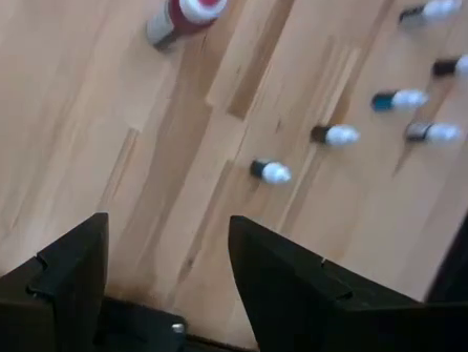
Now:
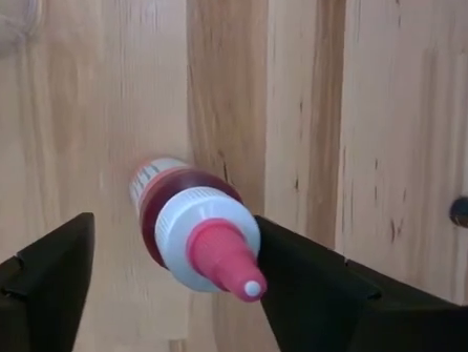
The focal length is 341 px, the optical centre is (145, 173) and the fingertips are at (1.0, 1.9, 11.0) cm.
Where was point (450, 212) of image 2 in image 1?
[310, 132]
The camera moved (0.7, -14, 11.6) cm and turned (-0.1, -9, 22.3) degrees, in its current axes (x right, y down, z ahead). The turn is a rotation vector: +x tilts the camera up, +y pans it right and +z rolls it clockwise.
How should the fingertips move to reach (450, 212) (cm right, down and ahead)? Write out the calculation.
Match in image 1: (310, 132)
Lens distortion: small
With the camera's turn undone = (310, 132) rotated by (0.1, 9, -22.3) degrees = (349, 52)
Disparity in y = 52 − 212 = -160 px
Pixels from centre = 52 − 173 = -121 px
Depth = (focal length × move down − pixels from centre × move ahead) / disparity = (341 × (-14) − (-121) × 11.6) / (-160) = (-4774 − (-1403.6)) / (-160) = -3370.4 / (-160) = 21.1 cm
Right of the camera ≈ 19.2 cm
Down from the camera ≈ 2.5 cm
Offset = (right, down, depth) − fingertips = (19.2, 2.5, 21.1) − (1.0, 1.9, 11.0) = (18.2, 0.6, 10.1) cm
If I closed now, would that point be between the fingertips? no
